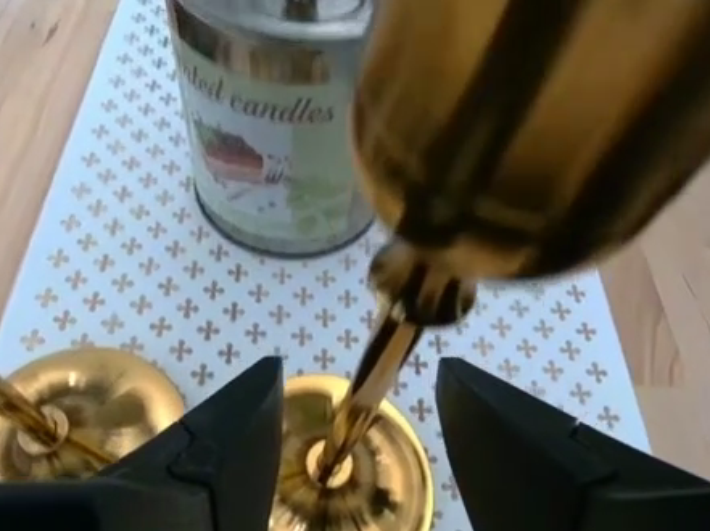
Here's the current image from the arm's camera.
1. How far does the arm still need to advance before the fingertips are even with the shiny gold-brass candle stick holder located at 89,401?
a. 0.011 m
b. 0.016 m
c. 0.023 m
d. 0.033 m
d
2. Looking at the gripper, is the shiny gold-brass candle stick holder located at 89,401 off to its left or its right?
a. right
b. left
b
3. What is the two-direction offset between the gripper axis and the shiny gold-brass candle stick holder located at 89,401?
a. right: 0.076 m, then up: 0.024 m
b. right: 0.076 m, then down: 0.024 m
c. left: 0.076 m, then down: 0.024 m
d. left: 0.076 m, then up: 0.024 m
c
